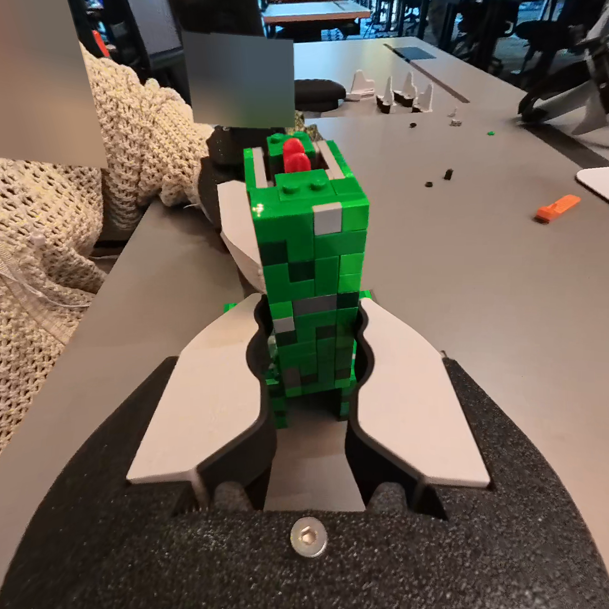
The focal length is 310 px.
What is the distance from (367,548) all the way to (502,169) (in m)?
0.51

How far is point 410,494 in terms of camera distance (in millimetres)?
60

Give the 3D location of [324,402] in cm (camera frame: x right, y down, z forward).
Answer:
(1.4, 6.6, 19.8)

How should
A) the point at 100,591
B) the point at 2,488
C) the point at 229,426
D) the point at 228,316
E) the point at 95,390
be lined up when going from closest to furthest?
1. the point at 100,591
2. the point at 229,426
3. the point at 228,316
4. the point at 2,488
5. the point at 95,390

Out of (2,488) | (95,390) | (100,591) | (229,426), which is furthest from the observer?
(95,390)

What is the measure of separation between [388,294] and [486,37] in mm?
4356

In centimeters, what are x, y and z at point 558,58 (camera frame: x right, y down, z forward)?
(246.3, -234.6, 309.1)

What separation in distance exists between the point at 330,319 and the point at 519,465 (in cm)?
7.1

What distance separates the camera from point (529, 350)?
218 millimetres

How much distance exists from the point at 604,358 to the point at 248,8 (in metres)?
0.31

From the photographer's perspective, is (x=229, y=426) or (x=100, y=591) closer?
(x=100, y=591)

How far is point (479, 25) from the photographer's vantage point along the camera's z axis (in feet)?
11.50

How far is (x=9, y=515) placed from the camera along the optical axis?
0.16 m

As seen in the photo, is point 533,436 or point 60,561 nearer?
point 60,561

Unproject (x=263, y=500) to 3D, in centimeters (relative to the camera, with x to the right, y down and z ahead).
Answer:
(-2.2, 10.6, 15.9)

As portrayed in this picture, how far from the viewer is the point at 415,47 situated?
1306mm

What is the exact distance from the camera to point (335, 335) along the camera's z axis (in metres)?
0.12

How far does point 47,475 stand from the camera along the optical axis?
176mm

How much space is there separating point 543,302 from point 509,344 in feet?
0.20

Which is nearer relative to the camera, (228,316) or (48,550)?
(48,550)

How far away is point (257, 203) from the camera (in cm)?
8.8

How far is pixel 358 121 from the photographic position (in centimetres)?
59.1
